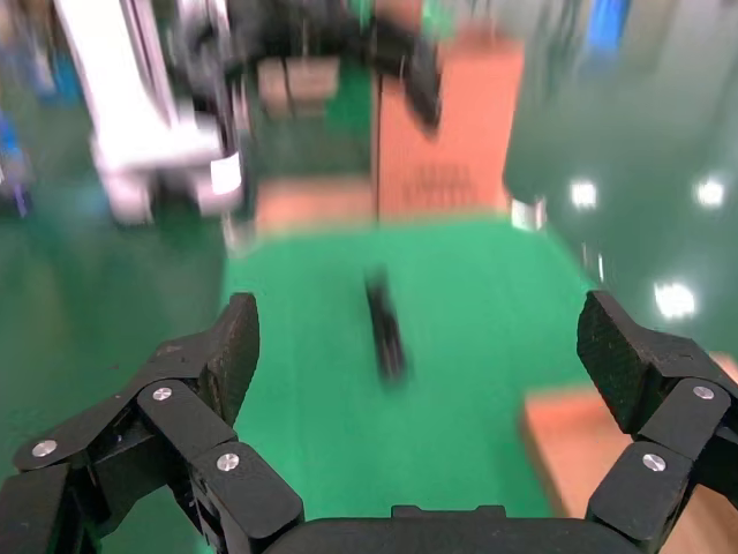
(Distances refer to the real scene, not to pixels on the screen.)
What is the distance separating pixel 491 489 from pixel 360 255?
39.3cm

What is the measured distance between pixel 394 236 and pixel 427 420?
33.6cm

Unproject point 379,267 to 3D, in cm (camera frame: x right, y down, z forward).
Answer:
(1.7, -1.4, 75.5)

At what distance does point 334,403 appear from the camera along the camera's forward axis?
1.912 ft

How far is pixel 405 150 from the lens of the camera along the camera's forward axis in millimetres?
1554

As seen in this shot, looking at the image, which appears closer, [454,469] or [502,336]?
[454,469]

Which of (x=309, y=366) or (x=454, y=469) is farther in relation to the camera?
(x=309, y=366)

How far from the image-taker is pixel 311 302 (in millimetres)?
701

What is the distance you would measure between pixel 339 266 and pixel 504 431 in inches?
13.34

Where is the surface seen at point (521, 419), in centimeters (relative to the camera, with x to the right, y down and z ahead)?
(17.6, 16.4, 56.9)

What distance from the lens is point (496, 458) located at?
1.740ft

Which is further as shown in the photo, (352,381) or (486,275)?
(486,275)

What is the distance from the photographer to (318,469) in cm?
52.5

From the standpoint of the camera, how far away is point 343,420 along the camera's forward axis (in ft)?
1.862

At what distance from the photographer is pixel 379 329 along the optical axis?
0.658 m

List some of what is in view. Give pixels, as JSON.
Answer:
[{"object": "box", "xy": [612, 451]}, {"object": "power cord", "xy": [386, 328]}]

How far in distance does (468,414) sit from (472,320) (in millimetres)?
147

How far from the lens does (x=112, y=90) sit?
2.021m
